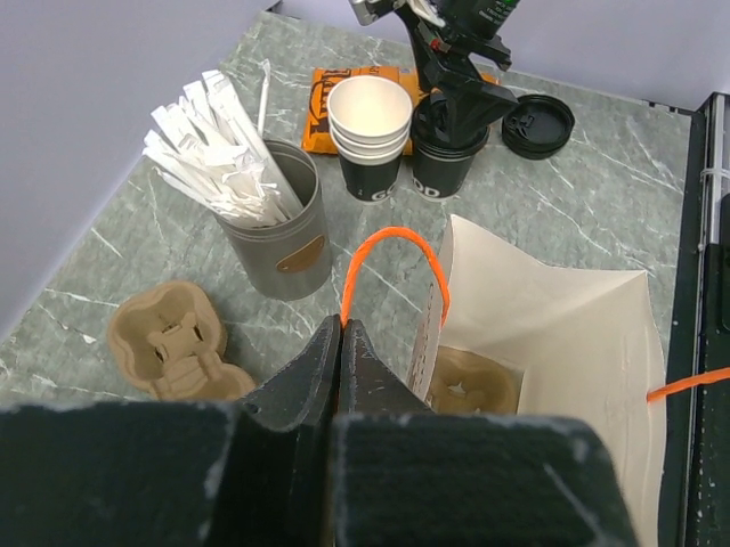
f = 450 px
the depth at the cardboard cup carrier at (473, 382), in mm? Looks like 455 mm.
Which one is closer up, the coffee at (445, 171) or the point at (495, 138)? The coffee at (445, 171), by the look of it.
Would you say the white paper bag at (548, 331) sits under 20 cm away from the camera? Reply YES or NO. NO
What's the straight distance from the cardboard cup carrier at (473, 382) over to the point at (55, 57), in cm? Somewhere around 54.9 cm.
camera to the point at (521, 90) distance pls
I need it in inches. Its depth is about 26.4 in.
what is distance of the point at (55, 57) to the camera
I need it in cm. Depth: 46.0 cm.
